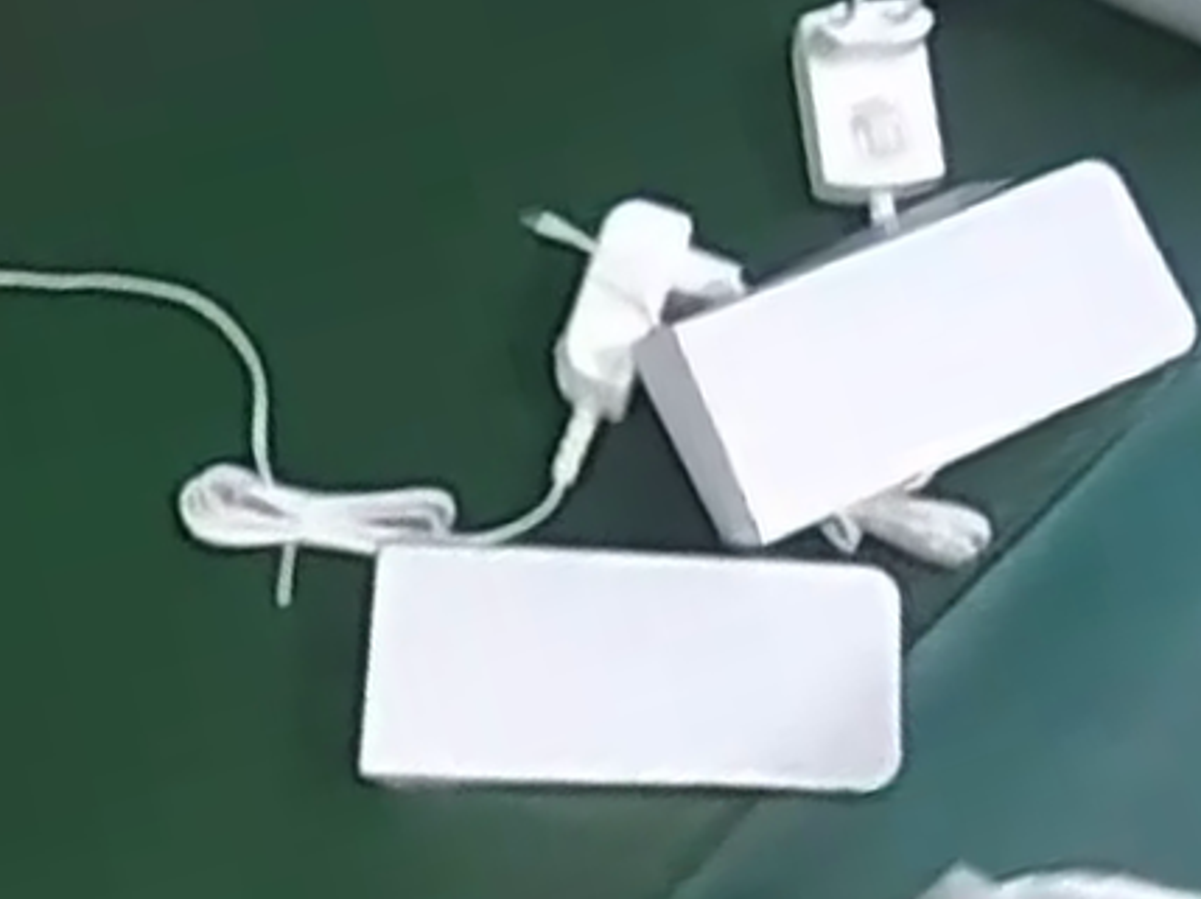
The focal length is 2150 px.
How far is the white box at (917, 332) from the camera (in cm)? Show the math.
Opposite edges: (678, 455), (1160, 248)
Real size ~ 15.3 cm
Size in the image = sqrt((1160 - 678)**2 + (455 - 248)**2) = 525 px
Distance from the camera = focal length * real size / size in the image = 2150 * 15.3 / 525 = 62.7 cm
